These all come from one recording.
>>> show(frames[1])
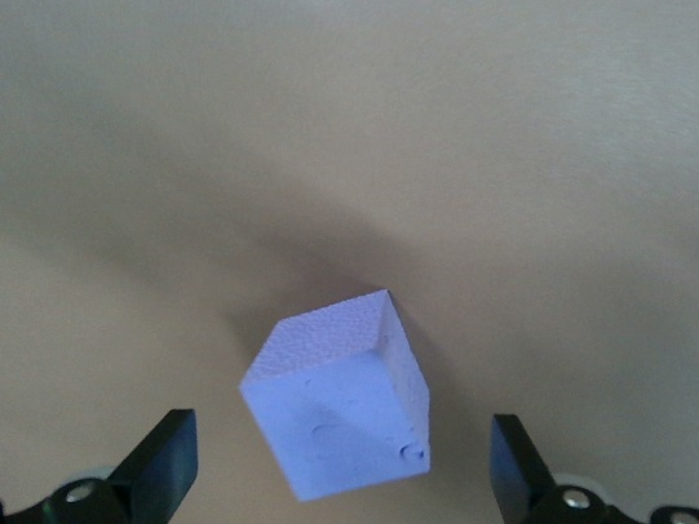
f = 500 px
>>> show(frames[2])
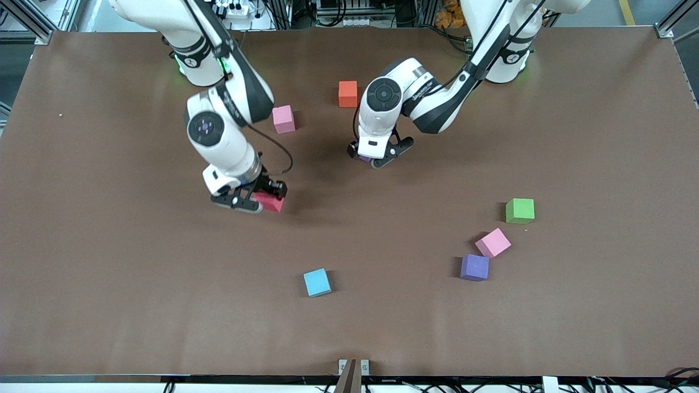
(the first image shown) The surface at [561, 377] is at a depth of 9.5 in.
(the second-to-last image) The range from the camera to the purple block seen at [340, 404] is 7.7 in.
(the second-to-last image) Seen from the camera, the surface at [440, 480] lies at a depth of 10.7 in.
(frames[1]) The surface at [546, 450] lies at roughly 10.2 in from the camera.
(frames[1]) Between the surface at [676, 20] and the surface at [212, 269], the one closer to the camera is the surface at [676, 20].
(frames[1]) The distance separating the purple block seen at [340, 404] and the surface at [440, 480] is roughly 4.5 in.
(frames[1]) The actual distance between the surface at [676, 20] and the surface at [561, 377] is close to 6.4 in.
